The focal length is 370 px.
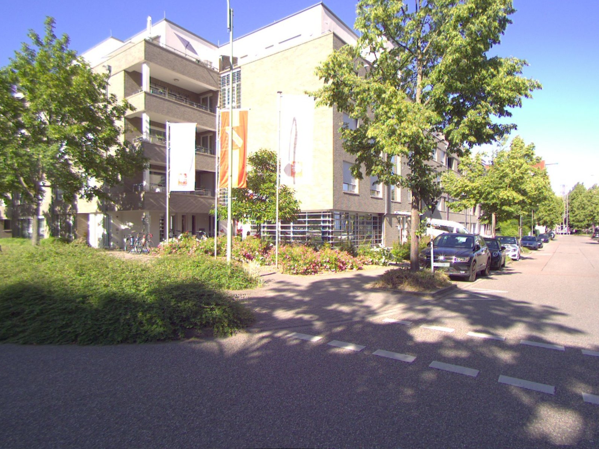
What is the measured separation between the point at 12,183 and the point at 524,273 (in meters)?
24.4

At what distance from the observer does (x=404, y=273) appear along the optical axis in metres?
10.3

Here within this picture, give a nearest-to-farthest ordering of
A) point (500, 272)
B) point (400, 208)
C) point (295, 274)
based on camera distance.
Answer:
1. point (295, 274)
2. point (500, 272)
3. point (400, 208)

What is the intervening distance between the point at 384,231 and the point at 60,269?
941 inches

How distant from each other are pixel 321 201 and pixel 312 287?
41.6ft

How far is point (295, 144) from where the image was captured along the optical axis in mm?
13091

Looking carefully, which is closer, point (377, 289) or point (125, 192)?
point (377, 289)

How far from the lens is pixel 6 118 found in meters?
18.1

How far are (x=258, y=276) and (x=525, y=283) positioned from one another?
28.1 ft

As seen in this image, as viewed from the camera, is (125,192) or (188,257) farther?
(125,192)

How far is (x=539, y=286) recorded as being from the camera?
11.1 m

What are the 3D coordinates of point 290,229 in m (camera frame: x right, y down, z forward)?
(-0.59, 0.29, 23.54)

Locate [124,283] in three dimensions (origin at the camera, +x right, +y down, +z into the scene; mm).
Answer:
(-2855, 929, 5930)

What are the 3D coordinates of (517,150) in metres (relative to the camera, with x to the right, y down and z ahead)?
(12.61, -4.10, 21.79)

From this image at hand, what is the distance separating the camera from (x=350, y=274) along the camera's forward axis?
39.0 feet

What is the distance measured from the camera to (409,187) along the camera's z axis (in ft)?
35.8

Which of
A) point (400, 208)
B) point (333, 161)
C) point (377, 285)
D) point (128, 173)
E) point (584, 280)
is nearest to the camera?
point (377, 285)

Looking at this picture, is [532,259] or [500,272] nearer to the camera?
[500,272]

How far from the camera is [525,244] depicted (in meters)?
34.8

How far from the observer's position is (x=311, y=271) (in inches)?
490

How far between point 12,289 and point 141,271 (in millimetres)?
1923

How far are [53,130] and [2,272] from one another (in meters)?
10.1

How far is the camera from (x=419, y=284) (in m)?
9.84
